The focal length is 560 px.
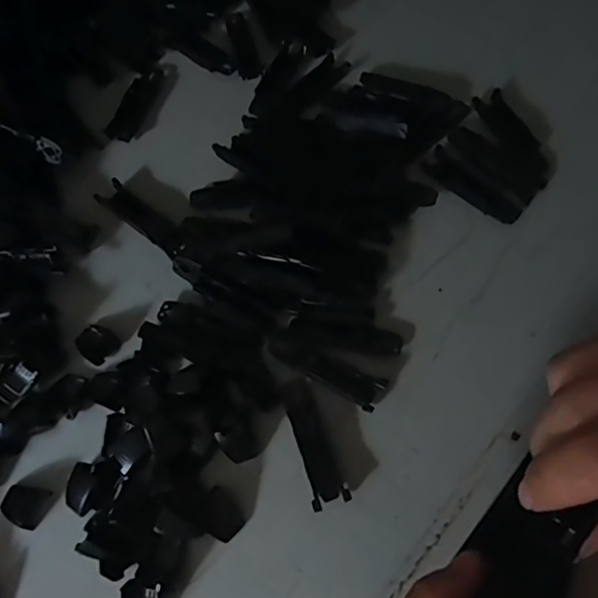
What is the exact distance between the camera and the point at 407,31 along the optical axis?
408 mm

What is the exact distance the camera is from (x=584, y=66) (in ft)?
2.385

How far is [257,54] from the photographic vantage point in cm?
39.6

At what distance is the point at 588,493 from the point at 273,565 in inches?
6.08

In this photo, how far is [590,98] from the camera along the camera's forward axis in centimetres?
74.4

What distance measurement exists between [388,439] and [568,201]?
17.7cm

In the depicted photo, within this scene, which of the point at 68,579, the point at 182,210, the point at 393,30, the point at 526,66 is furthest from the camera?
the point at 526,66

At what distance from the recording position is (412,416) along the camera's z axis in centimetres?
28.8

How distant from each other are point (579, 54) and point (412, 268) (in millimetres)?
576

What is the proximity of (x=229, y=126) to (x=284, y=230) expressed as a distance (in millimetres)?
101

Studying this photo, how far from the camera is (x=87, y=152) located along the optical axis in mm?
372

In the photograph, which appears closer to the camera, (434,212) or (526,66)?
(434,212)

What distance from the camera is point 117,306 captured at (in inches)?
12.81

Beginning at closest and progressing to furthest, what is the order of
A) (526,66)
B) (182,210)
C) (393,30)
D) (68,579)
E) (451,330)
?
(68,579) < (451,330) < (182,210) < (393,30) < (526,66)

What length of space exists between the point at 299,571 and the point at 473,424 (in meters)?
0.111

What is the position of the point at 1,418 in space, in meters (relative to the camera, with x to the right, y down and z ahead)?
(-0.156, 0.063, 0.293)

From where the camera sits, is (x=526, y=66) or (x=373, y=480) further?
(x=526, y=66)

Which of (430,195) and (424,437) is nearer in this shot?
(424,437)

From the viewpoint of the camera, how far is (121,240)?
0.344 meters

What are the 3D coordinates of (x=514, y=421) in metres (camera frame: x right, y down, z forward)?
(0.108, 0.061, 0.281)

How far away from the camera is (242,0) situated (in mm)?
420

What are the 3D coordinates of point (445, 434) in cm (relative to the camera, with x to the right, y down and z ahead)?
(7.4, 6.9, 28.3)

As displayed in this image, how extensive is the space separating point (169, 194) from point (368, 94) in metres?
0.144
